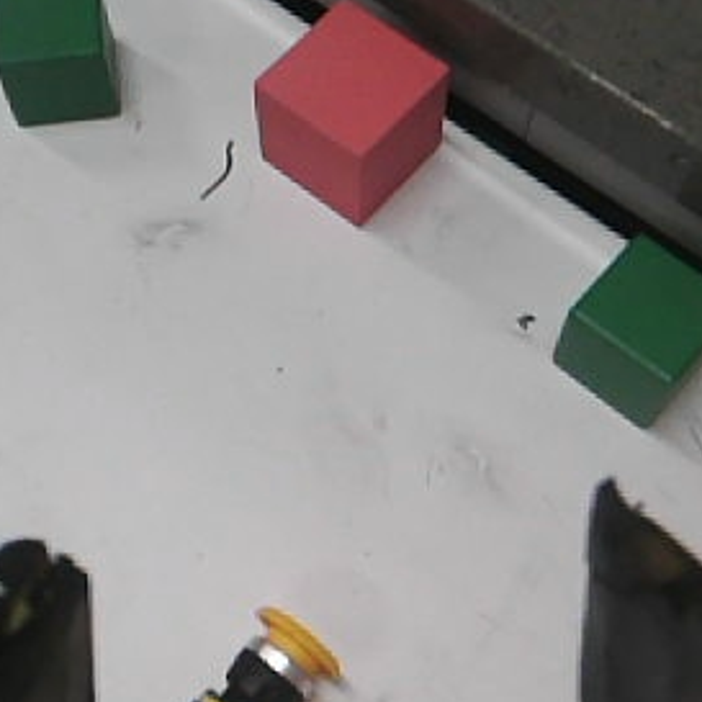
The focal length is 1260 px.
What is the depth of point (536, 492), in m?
0.506
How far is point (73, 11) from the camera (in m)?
0.555
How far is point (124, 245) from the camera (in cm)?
55.8
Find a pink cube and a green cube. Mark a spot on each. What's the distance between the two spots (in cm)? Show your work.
Pink cube: at (348, 106), depth ≈ 51.7 cm
Green cube: at (651, 317), depth ≈ 48.5 cm
Gap in the image plane ≈ 14.3 cm
Depth gap = 51.7 − 48.5 = 3.2 cm
Straight-line distance = √(gap in the image plane² + depth gap²) = √(14.3² + 3.2²) = 14.7 cm
